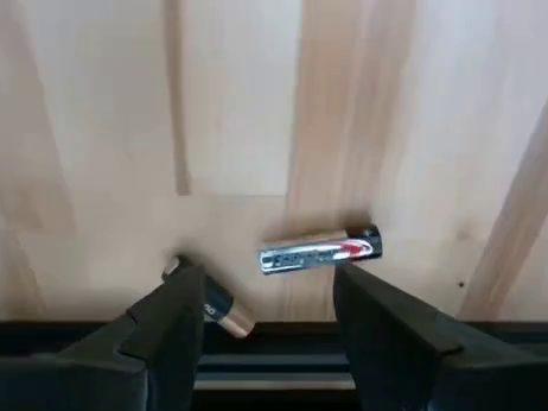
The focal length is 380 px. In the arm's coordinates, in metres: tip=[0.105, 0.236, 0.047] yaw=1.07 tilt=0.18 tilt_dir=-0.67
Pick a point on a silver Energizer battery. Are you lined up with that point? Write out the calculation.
Silver Energizer battery: pixel (341, 247)
Going straight down, the gripper lands at: (263, 196)
Offset right in the picture ≈ 0.032 m
Offset up in the picture ≈ -0.019 m
Picture right, in the arm's axes = (cos(yaw), sin(yaw)) = (cos(1.07), sin(1.07)) = (0.480, 0.877)
Picture up, in the arm's axes = (-sin(yaw), cos(yaw)) = (-0.877, 0.480)
Move = offset right · picture right + offset up · picture up = 0.032 · (0.480, 0.877) + (-0.019) · (-0.877, 0.480) = (0.032, 0.019) m
New position = tip + move = (0.105, 0.236) + (0.032, 0.019) = (0.137, 0.255) m
Length of the move = √(0.032² + 0.019²) = 0.037 m
Lined up (within 0.02 m)? 0.037 ≥ 0.02, so no
